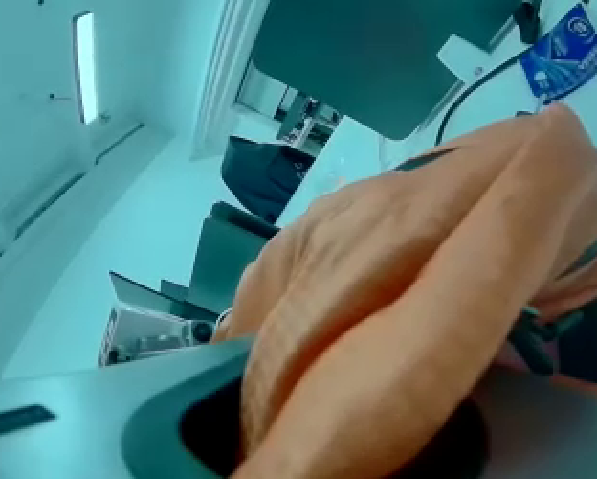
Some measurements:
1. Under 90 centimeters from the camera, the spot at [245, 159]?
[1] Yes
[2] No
2
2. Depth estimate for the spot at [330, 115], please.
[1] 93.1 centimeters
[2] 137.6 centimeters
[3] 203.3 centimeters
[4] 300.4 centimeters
4
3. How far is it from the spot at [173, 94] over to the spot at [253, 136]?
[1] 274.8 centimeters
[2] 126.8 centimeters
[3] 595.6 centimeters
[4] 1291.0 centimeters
2
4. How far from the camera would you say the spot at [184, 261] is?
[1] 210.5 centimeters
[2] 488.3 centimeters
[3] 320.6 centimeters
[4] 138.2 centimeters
3
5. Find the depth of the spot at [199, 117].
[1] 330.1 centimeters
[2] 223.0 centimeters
1
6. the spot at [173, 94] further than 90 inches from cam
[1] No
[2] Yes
2
